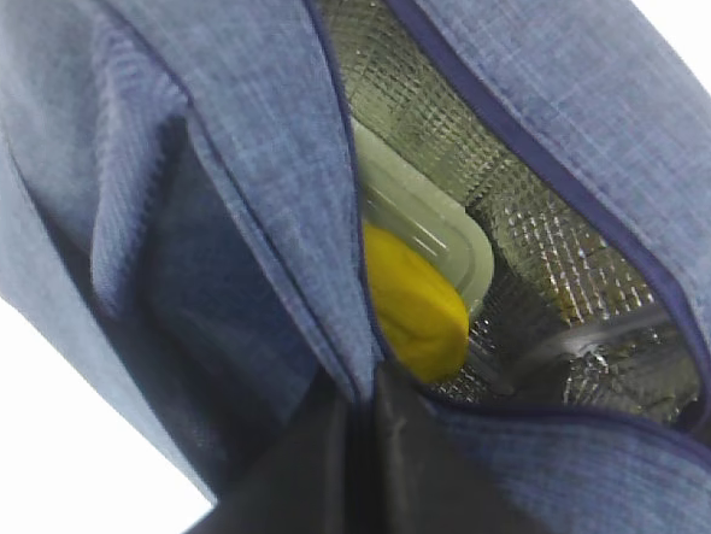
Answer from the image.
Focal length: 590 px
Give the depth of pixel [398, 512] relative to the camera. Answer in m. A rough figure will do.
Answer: 0.07 metres.
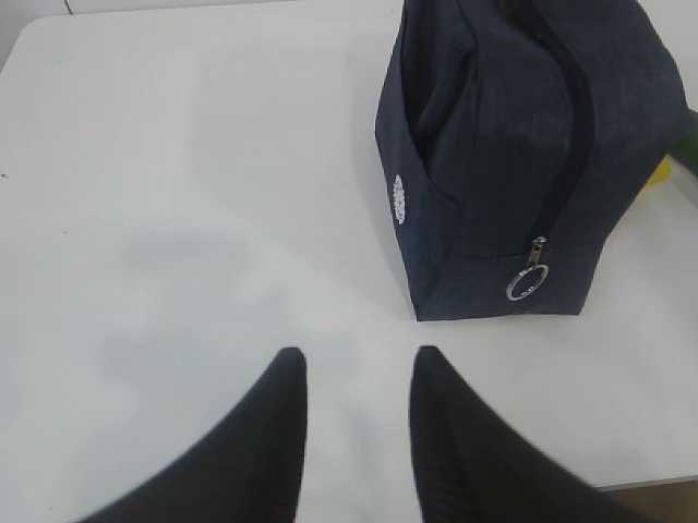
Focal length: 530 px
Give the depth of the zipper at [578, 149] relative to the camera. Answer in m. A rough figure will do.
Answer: 0.27 metres.
